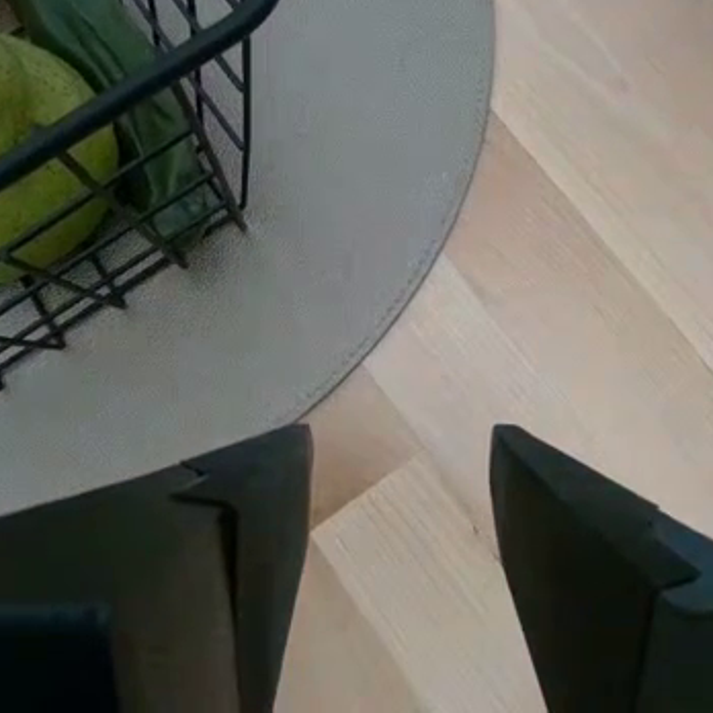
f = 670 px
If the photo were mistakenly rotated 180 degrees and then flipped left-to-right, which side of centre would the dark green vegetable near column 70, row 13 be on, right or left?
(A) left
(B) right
(A) left
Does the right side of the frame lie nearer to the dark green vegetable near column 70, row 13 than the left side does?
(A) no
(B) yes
(A) no
